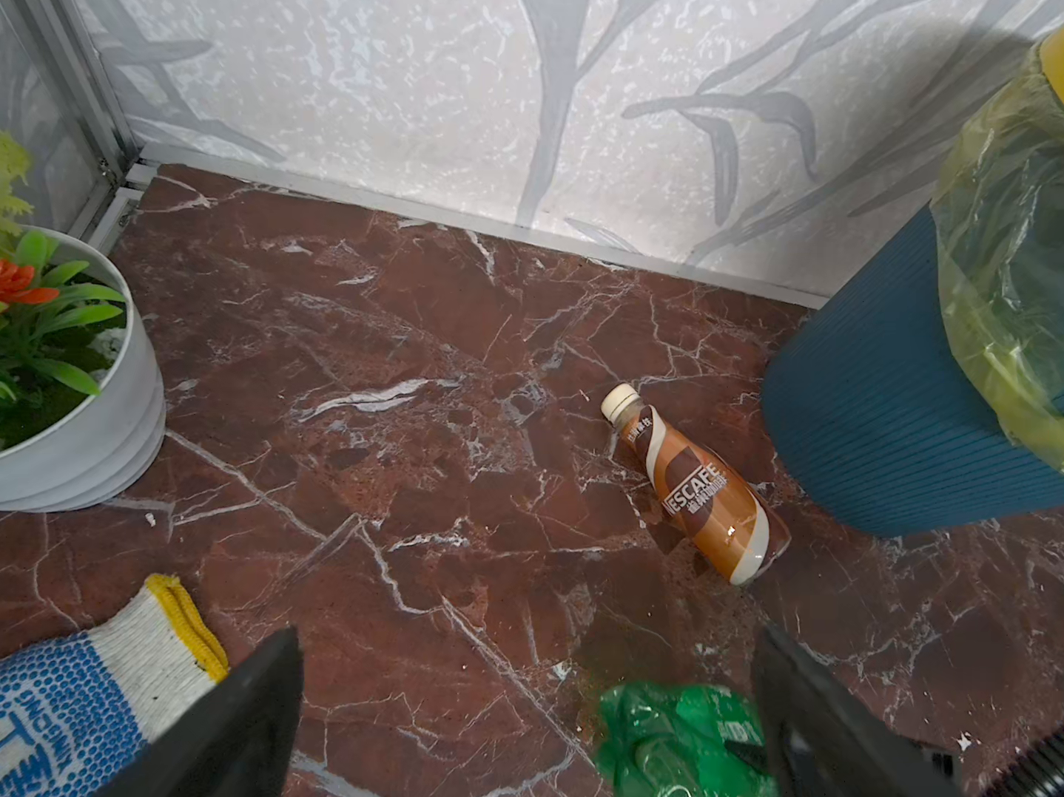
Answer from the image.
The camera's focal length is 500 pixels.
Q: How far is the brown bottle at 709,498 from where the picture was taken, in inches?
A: 14.3
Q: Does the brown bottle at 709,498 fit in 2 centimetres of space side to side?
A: nope
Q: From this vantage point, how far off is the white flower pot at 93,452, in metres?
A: 0.254
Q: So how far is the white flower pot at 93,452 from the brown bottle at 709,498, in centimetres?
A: 37.5
